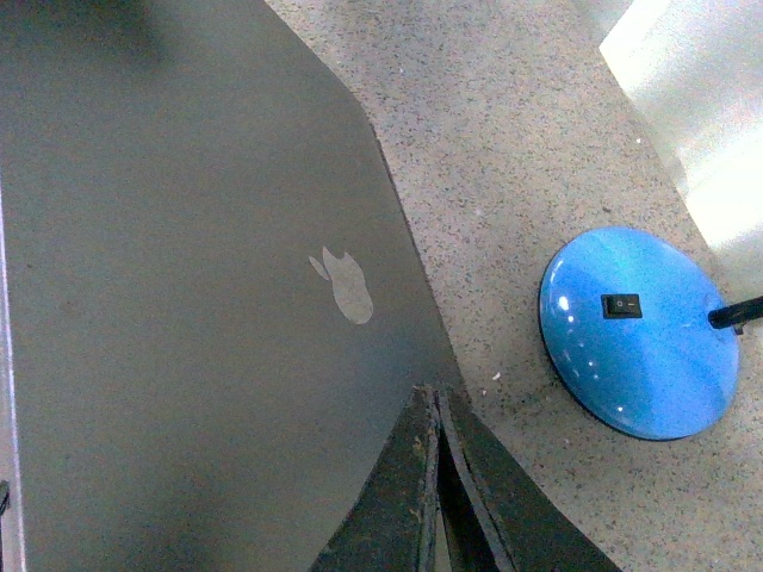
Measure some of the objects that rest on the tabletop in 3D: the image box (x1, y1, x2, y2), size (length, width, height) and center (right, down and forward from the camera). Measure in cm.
- blue round disc: [539, 228, 739, 440]; [13.4, 12.0, 3.3]; [15.8, 2.5, 29.1] cm

